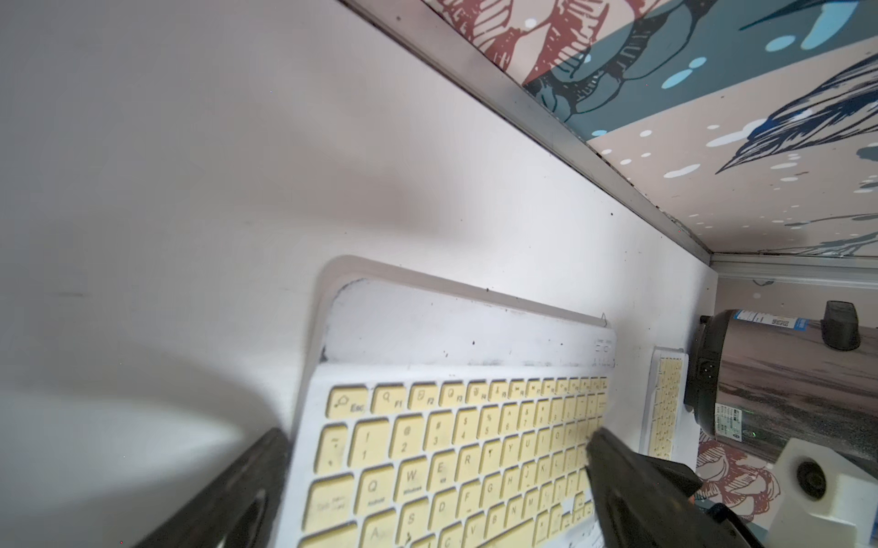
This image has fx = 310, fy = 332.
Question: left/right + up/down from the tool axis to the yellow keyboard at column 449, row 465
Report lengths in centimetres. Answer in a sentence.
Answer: For the TCP to aim directly at the yellow keyboard at column 449, row 465, the required in-plane correction is 1 cm to the right and 5 cm down.

